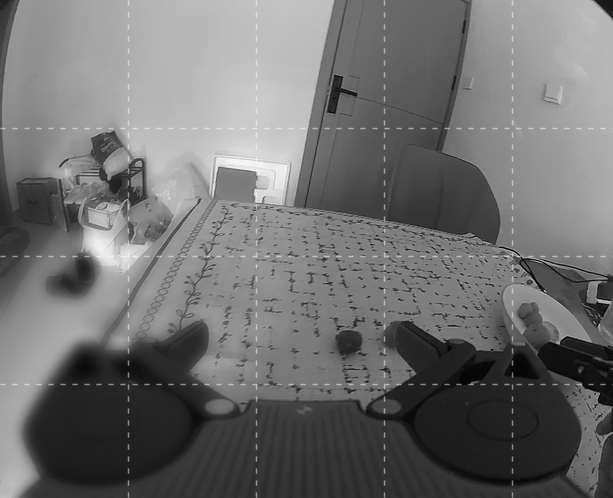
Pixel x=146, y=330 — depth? around 227 mm
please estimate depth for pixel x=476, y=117 around 1271 mm
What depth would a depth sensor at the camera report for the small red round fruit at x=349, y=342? around 251 mm
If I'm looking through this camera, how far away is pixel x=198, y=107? around 1434 mm
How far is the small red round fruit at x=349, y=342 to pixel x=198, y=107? around 1659 mm
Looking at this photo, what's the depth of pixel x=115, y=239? around 1315 mm
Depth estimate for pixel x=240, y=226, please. around 436 mm
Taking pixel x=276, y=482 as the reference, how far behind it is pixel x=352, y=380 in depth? around 193 mm
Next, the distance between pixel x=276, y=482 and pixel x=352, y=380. around 211 mm
